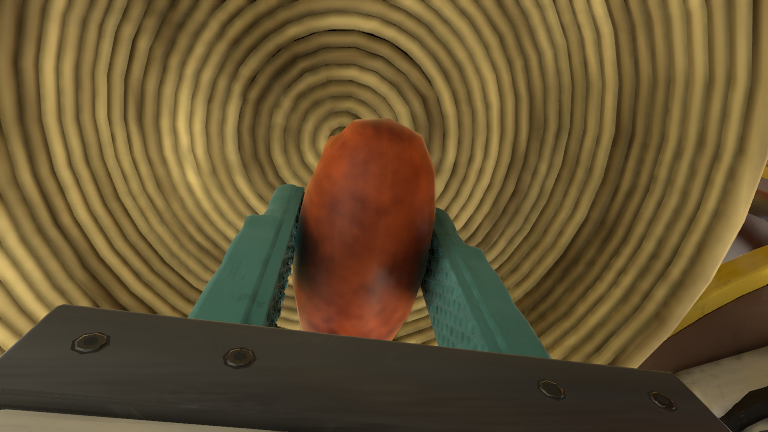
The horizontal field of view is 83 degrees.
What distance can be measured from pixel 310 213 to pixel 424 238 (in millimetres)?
38

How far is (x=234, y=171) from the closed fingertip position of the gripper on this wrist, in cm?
9.4

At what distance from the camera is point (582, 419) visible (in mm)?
67

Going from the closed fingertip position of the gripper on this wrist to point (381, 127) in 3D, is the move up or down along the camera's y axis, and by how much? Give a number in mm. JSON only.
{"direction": "up", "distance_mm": 31}

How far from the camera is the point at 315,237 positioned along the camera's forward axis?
0.457 ft

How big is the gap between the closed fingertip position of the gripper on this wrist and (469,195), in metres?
0.10

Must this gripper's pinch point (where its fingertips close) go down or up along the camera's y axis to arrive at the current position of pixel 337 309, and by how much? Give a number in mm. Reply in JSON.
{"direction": "down", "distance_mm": 28}

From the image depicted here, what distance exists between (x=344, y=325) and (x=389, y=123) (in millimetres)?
68

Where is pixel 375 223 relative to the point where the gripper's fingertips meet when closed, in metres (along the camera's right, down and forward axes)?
(0.008, 0.000, -0.055)

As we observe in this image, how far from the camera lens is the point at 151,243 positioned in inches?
9.88

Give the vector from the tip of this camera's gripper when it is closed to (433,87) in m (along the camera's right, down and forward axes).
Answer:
(0.037, -0.072, 0.048)

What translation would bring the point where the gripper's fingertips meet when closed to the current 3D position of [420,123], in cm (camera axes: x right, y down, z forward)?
(3.0, -5.3, 5.1)

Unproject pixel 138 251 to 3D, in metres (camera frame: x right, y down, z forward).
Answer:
(-0.139, 0.020, 0.246)

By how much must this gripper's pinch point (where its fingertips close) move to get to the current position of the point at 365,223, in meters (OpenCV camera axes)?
(0.005, 0.000, -0.055)

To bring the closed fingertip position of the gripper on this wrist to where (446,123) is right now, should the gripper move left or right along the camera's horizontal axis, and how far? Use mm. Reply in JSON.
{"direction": "right", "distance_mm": 45}

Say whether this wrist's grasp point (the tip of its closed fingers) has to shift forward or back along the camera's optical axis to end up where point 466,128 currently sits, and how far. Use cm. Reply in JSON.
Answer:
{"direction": "forward", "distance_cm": 5.4}

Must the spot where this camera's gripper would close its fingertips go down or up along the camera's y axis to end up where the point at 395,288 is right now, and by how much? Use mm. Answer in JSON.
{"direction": "down", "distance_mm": 21}

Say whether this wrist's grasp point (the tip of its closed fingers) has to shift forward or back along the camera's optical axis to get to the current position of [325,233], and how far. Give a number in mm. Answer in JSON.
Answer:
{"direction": "back", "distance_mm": 49}

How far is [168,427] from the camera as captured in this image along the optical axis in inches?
2.05

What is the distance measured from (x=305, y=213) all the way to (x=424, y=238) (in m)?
0.04
